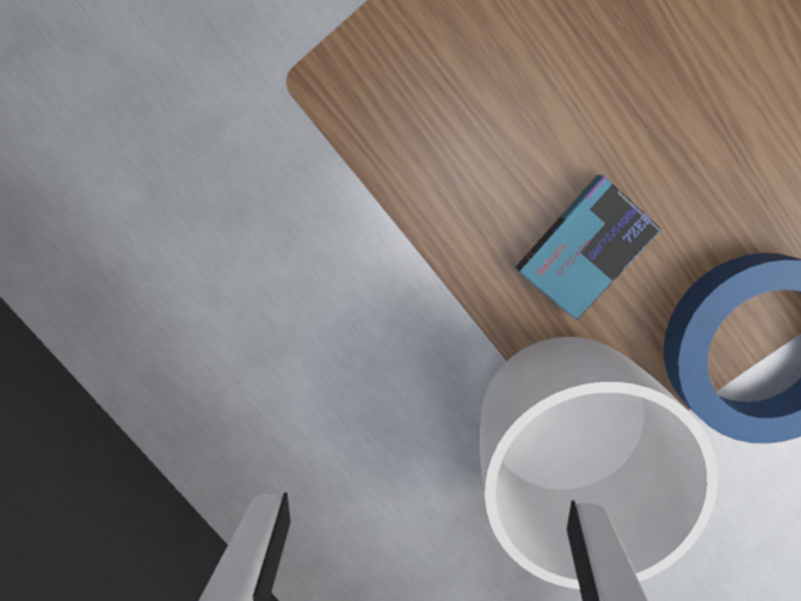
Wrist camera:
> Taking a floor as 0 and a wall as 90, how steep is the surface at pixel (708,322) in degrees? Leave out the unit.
0
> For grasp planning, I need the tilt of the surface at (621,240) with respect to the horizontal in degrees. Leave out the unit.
0
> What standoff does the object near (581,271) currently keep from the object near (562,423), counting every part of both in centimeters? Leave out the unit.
1.2
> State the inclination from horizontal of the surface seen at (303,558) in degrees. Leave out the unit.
0
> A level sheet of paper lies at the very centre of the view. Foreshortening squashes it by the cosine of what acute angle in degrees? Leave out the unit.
14
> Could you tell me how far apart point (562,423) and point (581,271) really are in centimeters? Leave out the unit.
9.6
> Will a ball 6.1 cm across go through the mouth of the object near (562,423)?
Yes.
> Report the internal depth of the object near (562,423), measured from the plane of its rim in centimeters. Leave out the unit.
8.1
